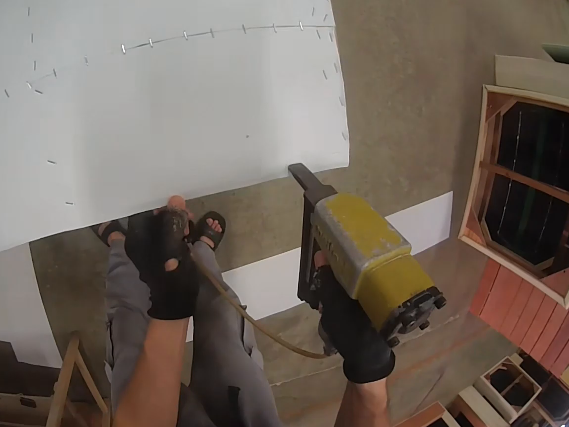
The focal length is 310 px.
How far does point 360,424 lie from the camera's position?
0.276 meters

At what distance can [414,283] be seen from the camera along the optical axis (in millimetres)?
183

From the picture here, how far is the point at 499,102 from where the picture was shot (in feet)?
5.203

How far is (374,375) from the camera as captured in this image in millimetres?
241

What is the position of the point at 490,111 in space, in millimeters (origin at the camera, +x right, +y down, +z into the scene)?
(1386, -689, 1598)

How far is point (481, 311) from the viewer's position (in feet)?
7.946

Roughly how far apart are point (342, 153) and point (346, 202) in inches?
4.51

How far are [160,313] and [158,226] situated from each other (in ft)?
0.322

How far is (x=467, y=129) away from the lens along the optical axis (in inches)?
64.65

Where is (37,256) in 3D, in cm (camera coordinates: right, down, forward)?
(-107.5, 17.8, 99.8)

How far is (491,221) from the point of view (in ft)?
5.905

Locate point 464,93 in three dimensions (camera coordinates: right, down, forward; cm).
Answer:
(112.5, -74.2, 152.5)

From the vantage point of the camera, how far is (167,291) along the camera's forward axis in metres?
0.294

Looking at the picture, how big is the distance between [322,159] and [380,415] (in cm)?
29.4

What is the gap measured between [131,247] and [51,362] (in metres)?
1.578

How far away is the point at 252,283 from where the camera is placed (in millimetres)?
1148

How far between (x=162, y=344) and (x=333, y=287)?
20.1 cm

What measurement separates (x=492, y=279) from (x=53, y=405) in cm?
308.8
